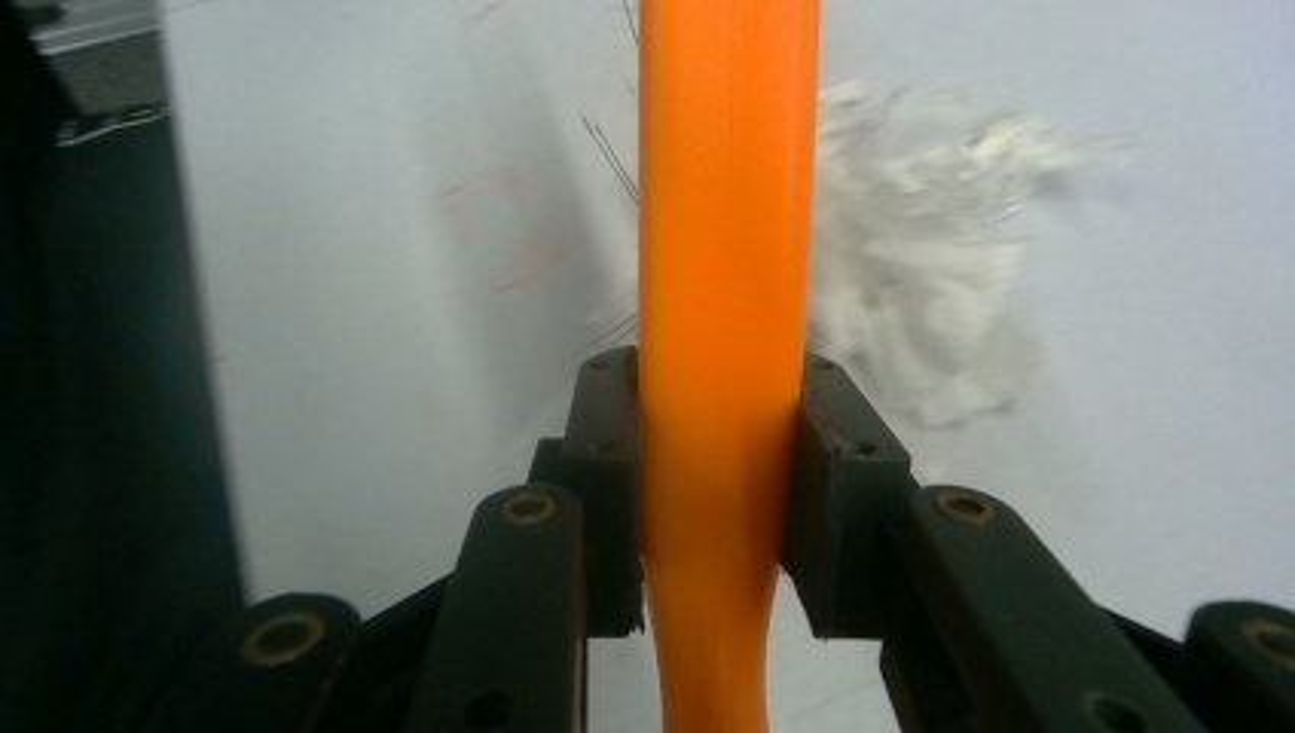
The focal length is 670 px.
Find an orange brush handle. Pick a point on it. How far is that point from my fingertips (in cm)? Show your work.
Where the fingertips would meet: pixel (699, 404), depth ≈ 11.2 cm
Orange brush handle: pixel (731, 50), depth ≈ 7.6 cm
Ahead = object depth − fingertip depth = 7.6 − 11.2 = -3.6 cm
Right of the fingertips ≈ 0.1 cm
Down from the fingertips ≈ -4.3 cm
Total distance = √(ahead² + right² + down²) = √((-3.6)² + 0.1² + (-4.3)²) = 5.6 cm
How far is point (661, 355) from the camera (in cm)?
8.6
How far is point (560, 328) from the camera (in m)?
0.211
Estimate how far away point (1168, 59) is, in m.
0.251
